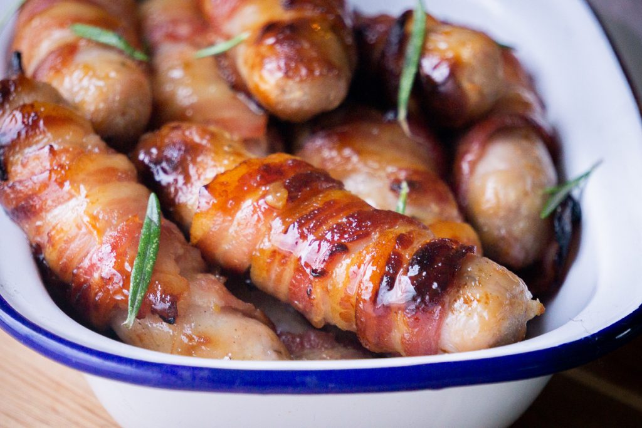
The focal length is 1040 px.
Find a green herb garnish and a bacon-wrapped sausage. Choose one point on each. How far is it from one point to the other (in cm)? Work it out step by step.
Green herb garnish: at (144, 259), depth ≈ 18.4 cm
Bacon-wrapped sausage: at (340, 252), depth ≈ 18.3 cm
Gap in the image plane ≈ 3.5 cm
Depth gap = 18.4 - 18.3 = 0.1 cm
Total distance = √(gap in the image plane² + depth gap²) = √(3.5² + 0.1²) = 3.5 cm
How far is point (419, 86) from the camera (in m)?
0.237
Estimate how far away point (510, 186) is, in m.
0.223
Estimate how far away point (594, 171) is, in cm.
22.8
